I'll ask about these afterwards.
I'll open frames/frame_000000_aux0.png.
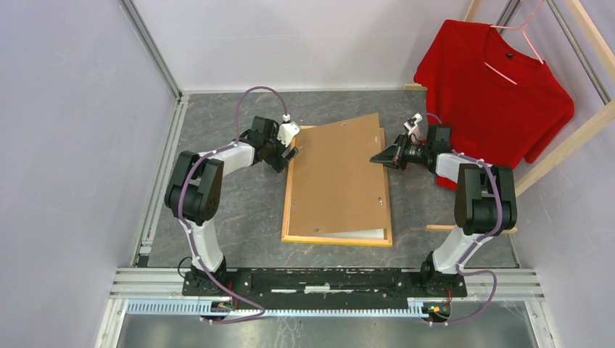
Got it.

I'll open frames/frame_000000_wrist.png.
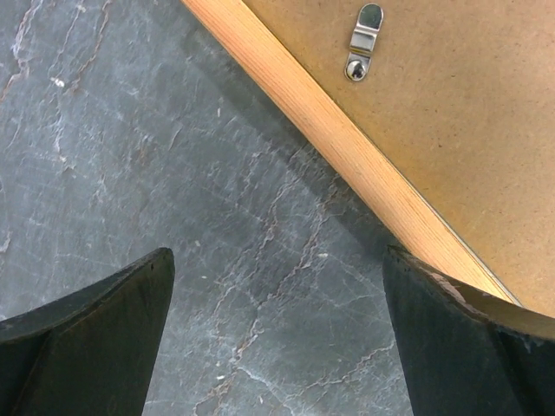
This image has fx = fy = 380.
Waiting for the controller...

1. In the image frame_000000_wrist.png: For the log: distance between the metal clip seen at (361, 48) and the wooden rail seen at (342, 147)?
4 cm.
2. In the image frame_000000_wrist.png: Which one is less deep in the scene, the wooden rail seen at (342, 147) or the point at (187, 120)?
The wooden rail seen at (342, 147).
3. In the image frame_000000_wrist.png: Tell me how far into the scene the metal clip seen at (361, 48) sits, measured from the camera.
13 cm.
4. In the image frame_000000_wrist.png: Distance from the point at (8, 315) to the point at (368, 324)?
18 cm.
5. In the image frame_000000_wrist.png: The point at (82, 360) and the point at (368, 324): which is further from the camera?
The point at (368, 324).
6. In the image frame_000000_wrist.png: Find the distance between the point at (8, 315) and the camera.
19 cm.
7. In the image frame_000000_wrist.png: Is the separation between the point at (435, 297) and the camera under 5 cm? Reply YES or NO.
NO.
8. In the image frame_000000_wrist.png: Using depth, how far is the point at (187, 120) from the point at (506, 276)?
14 cm.
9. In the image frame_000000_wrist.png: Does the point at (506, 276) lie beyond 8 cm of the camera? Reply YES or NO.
YES.
